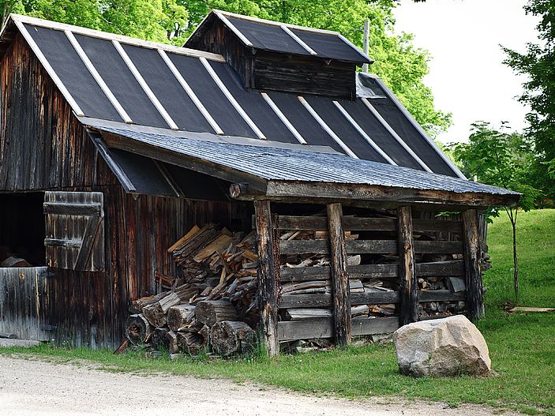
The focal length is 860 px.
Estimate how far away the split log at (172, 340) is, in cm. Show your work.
Endpoints: (170, 330), (174, 353)
Actual size ~ 36.7 cm
Size in the image = sqrt((174 - 170)**2 + (353 - 330)**2) = 23 px
Depth = focal length * actual size / size in the image = 860 * 36.7 / 23 = 1372.3 cm
